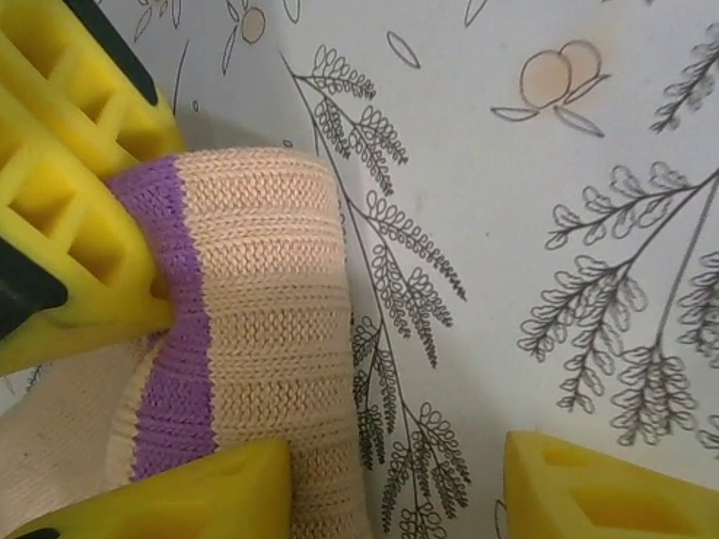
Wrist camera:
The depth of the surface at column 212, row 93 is 141 mm.
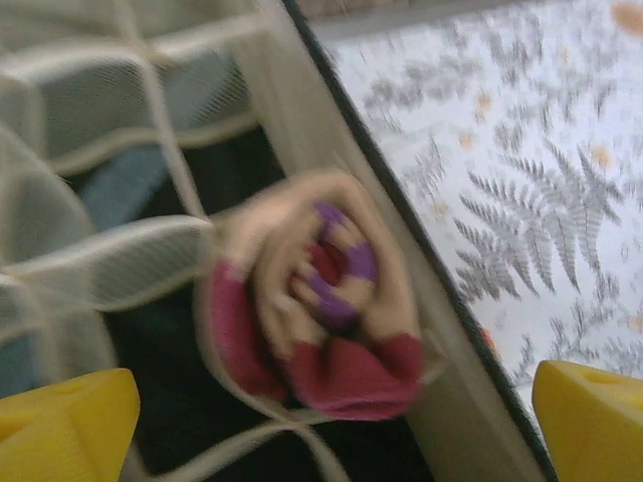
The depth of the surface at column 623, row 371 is 234 mm.
